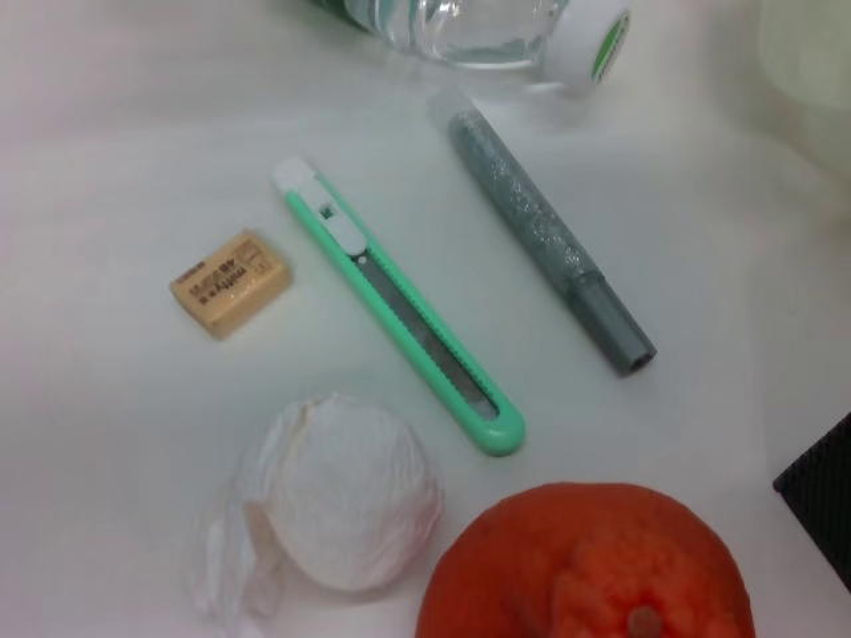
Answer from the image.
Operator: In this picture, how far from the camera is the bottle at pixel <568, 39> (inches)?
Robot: About 10.9 inches.
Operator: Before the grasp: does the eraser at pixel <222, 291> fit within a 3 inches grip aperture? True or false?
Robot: True.
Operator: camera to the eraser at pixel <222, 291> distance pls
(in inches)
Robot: About 10.0 inches.
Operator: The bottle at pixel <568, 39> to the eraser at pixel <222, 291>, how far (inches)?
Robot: About 5.7 inches.
